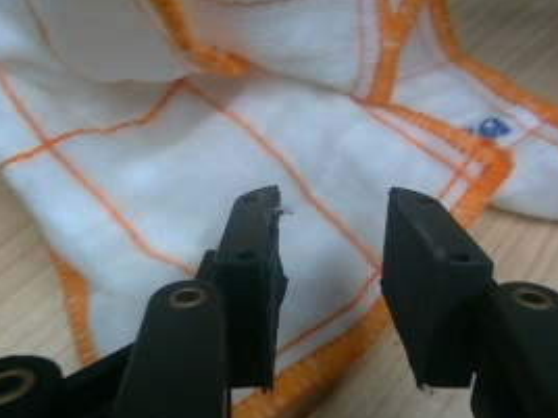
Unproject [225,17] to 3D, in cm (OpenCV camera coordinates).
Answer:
(-1.5, -5.4, 12.8)

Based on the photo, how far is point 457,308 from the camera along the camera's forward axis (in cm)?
7.2

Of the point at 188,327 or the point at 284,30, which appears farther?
the point at 284,30

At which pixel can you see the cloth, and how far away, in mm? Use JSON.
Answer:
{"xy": [267, 119], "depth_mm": 148}

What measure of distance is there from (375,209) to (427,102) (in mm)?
51

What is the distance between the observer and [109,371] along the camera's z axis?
0.065 metres

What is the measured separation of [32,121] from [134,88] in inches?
1.28

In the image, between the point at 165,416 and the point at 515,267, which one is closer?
the point at 165,416

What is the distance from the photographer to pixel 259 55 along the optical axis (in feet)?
0.455

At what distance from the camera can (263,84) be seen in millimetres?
155

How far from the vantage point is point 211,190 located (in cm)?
13.1

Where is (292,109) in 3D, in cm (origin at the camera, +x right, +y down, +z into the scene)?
(0.5, -3.3, 14.8)

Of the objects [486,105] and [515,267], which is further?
[486,105]

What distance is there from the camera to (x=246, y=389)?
4.18 inches

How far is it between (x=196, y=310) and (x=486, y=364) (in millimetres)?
45

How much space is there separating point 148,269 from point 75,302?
0.026m

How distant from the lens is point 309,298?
12.3 cm

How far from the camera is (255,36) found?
134 millimetres
